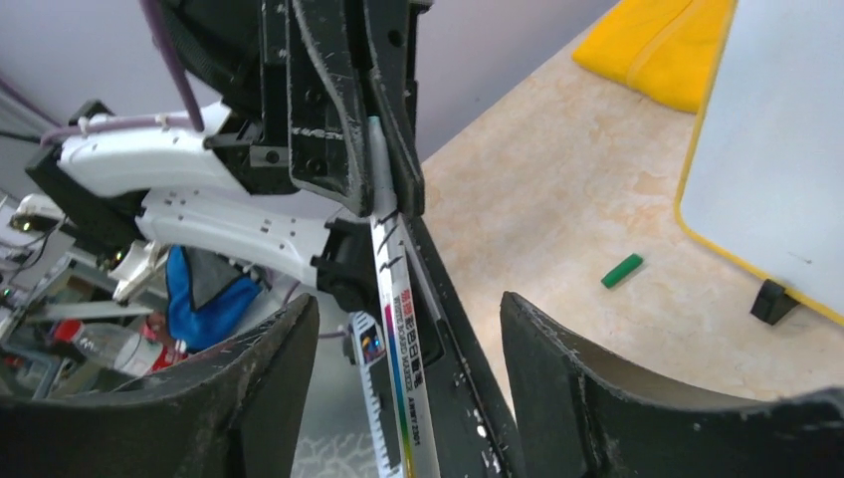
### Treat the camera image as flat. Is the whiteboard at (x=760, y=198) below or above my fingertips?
Above

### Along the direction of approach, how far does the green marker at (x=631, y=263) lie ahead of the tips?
167 millimeters

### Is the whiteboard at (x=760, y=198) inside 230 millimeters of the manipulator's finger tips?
No

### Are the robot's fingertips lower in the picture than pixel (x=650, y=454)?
No

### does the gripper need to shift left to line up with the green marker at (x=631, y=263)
No

